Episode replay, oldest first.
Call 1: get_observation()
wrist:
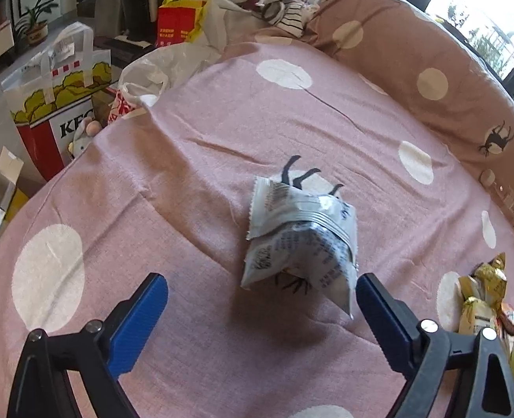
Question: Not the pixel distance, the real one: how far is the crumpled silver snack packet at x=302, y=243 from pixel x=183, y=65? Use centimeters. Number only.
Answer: 43.2

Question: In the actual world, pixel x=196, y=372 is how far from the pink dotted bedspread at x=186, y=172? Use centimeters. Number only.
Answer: 11.8

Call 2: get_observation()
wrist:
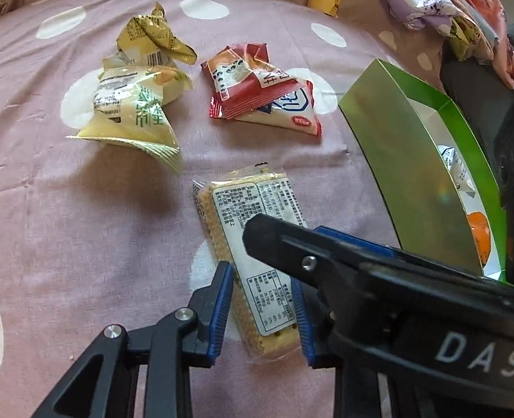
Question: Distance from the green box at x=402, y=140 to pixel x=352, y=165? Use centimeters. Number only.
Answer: 5.2

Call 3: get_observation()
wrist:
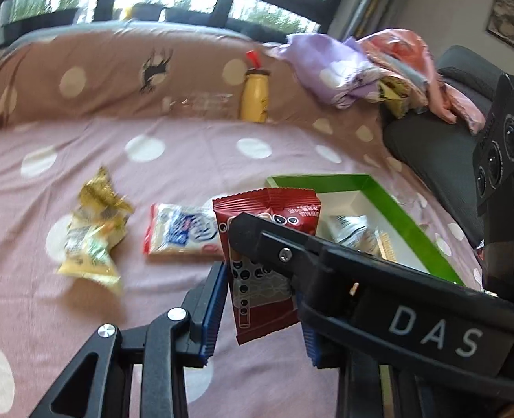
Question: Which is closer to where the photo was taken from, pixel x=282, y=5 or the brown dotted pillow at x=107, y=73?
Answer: brown dotted pillow at x=107, y=73

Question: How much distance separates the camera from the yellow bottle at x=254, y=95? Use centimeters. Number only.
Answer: 54.9

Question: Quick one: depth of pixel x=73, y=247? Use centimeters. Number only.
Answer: 17.5

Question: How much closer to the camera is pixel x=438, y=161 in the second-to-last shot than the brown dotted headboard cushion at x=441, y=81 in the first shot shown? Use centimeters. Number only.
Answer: 17.6

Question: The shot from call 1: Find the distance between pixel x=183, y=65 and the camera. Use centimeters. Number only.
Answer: 38.9

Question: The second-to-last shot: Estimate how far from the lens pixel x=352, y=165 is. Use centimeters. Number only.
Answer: 20.2

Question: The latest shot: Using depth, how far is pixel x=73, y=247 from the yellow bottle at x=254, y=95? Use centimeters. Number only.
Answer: 51.6

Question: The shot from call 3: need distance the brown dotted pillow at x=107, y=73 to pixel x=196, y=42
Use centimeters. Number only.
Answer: 22.5

